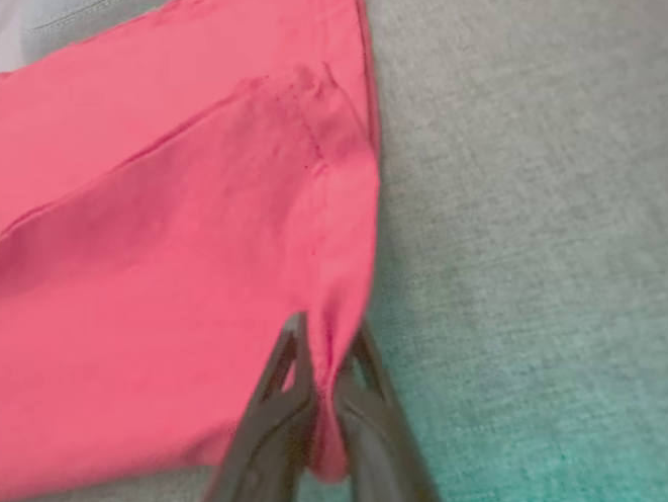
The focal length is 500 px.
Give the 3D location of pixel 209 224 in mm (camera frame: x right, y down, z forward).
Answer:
(-33, -7, 131)

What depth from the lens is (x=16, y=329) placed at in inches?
5.40

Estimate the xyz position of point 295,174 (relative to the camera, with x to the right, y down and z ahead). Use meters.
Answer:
(-0.010, -0.019, 0.128)

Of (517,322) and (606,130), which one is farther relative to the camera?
(606,130)

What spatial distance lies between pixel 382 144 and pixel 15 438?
0.403 feet

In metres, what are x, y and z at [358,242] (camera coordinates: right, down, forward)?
(0.005, -0.002, 0.109)

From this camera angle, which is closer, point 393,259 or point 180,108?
point 393,259

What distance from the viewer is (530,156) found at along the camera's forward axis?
0.416 ft

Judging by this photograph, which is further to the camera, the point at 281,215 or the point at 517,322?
the point at 281,215

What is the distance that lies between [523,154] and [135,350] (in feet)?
0.356

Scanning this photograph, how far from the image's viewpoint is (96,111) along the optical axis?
0.679ft

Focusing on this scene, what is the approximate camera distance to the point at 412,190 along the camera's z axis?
0.131 metres

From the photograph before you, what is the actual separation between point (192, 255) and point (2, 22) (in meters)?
2.055

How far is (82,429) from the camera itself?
0.366 ft

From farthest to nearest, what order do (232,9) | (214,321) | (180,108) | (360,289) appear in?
(232,9), (180,108), (214,321), (360,289)

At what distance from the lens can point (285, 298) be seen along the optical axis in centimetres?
11.5

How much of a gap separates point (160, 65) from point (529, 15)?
146mm

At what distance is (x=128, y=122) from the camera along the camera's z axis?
0.190 metres

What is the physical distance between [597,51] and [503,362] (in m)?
0.097

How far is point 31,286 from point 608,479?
0.154 meters

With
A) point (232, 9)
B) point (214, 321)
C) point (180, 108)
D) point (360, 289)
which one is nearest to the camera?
point (360, 289)

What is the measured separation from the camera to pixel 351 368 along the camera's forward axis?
0.088 metres

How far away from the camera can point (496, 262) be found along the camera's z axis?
0.112 meters
